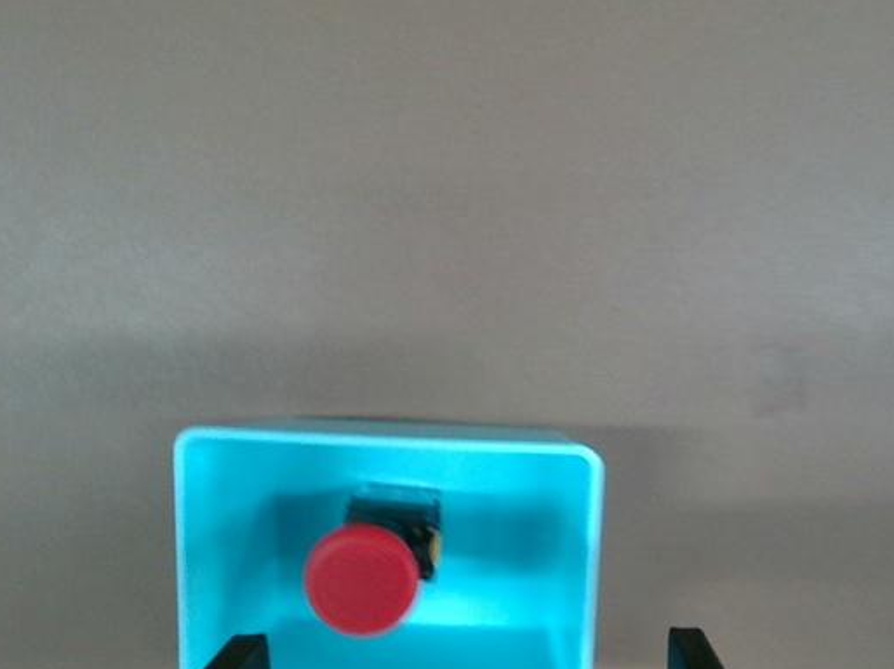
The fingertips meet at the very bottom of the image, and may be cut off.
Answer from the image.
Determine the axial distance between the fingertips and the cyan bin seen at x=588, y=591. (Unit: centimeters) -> 6.6 cm
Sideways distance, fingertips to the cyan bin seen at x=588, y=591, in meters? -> Right: 0.035 m
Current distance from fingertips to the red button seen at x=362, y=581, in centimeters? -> 8.2 cm
